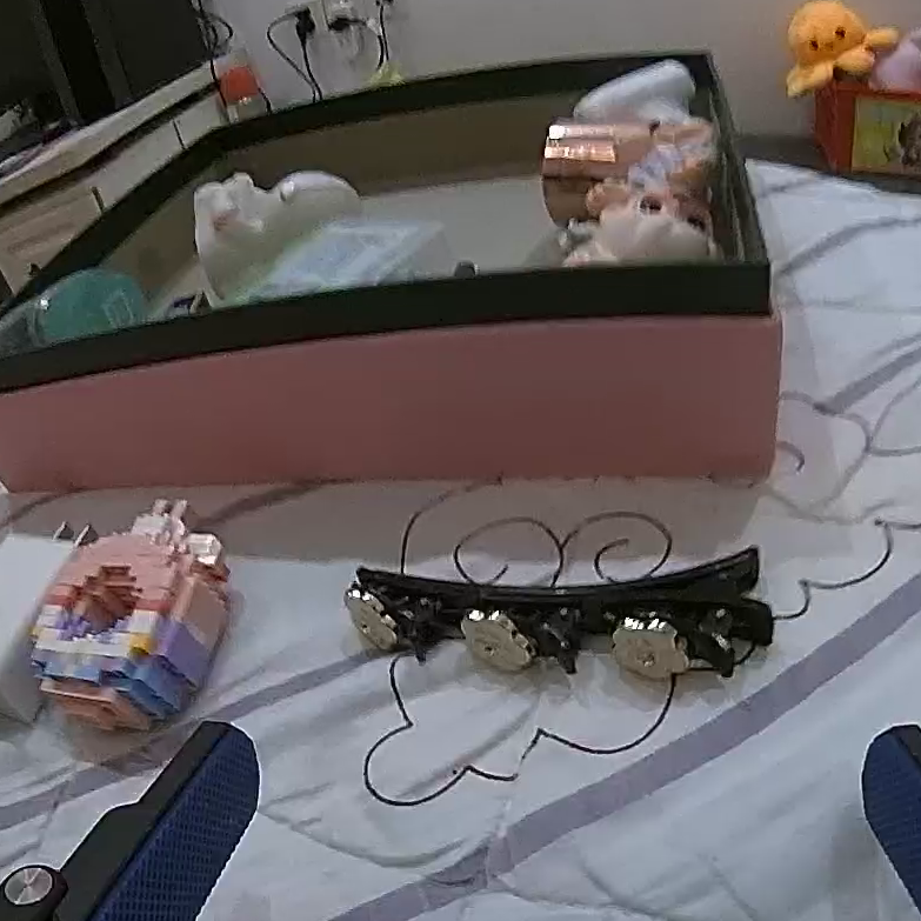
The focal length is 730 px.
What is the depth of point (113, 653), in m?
0.14
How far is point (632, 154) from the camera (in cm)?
21.9
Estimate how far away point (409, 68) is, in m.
1.14
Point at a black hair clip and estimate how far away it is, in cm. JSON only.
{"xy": [663, 626], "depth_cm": 13.4}
